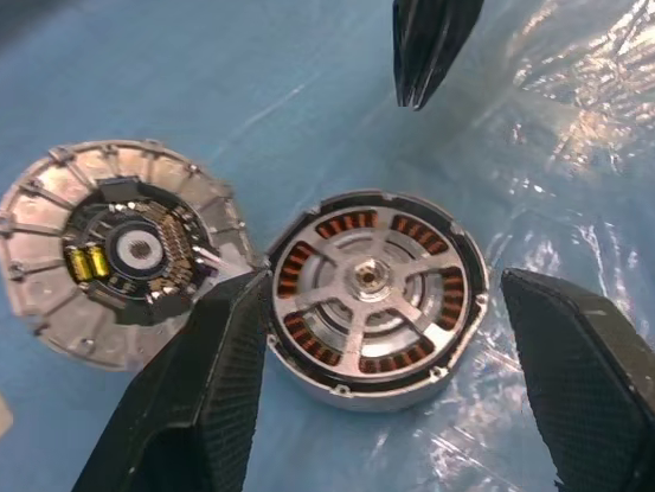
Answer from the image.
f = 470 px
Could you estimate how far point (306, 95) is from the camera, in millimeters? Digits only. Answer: 302
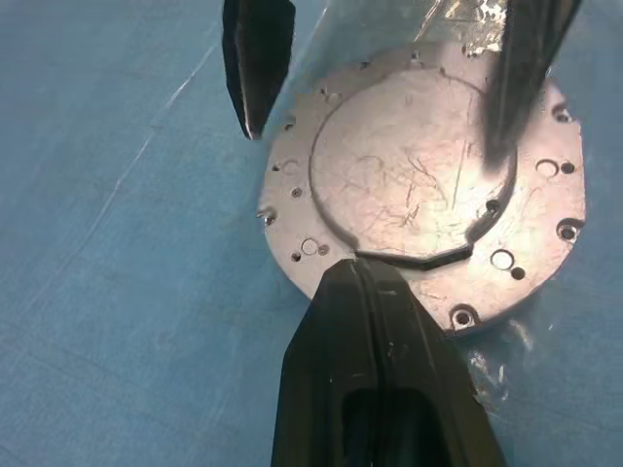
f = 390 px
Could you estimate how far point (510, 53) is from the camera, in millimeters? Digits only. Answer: 88
